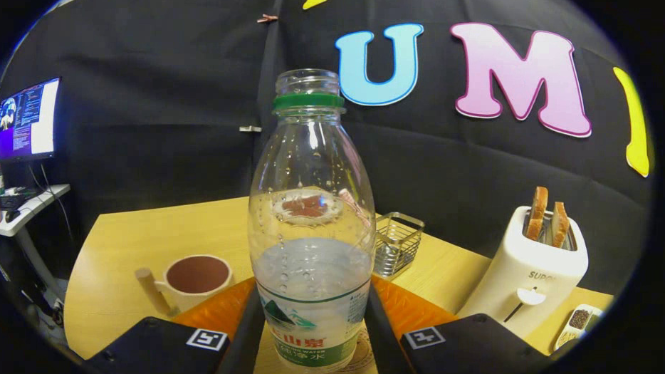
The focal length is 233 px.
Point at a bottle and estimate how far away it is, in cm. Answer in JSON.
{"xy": [311, 223], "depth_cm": 9.2}
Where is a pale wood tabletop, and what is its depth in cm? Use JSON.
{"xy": [138, 237], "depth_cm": 39.2}
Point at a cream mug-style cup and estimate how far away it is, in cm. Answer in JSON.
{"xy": [197, 279], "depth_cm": 23.2}
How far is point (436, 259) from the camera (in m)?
0.376
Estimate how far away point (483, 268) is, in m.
0.327
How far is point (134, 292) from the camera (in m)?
0.238
